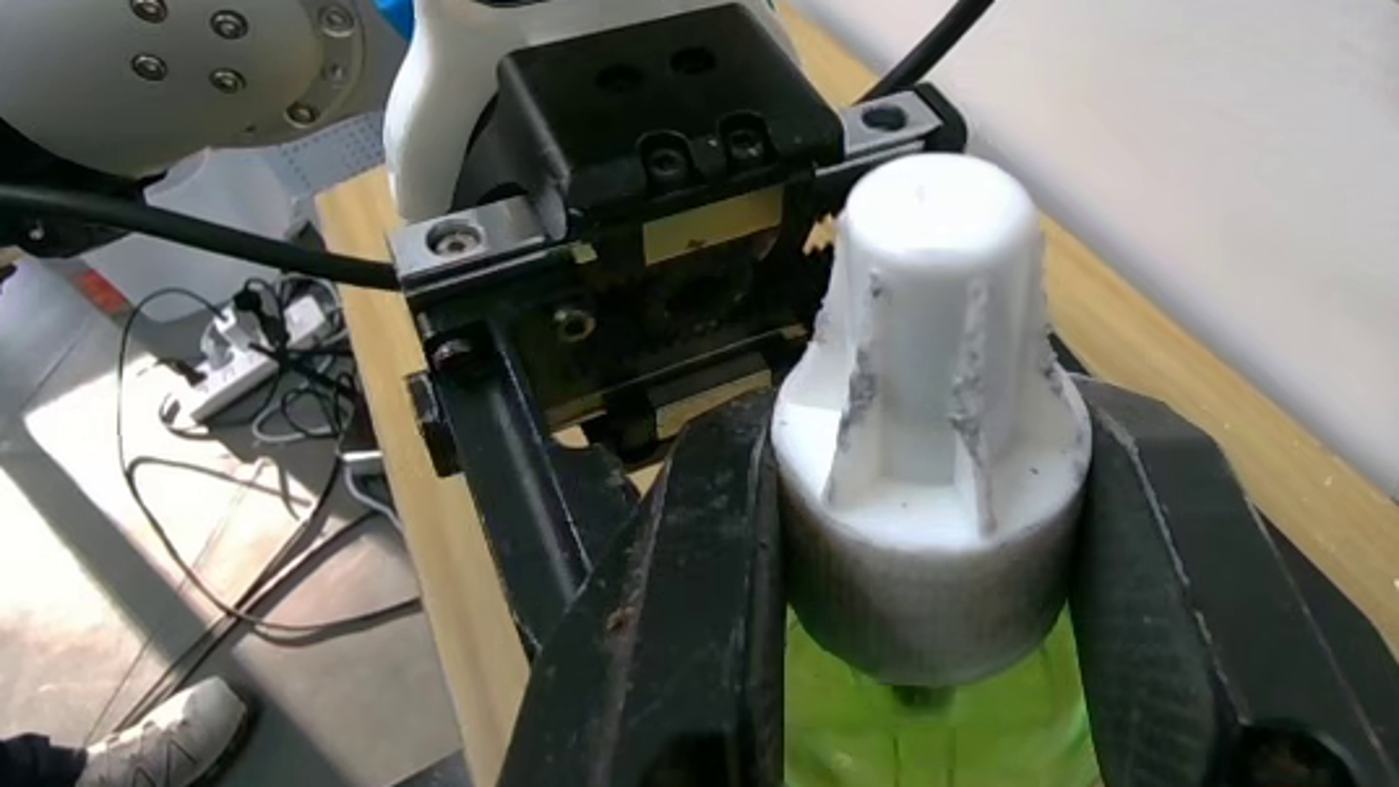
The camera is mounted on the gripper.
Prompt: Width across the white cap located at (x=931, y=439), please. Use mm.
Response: 25 millimetres.

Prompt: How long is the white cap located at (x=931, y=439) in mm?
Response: 43 millimetres.

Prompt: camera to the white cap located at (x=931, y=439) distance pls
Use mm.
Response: 76 millimetres.

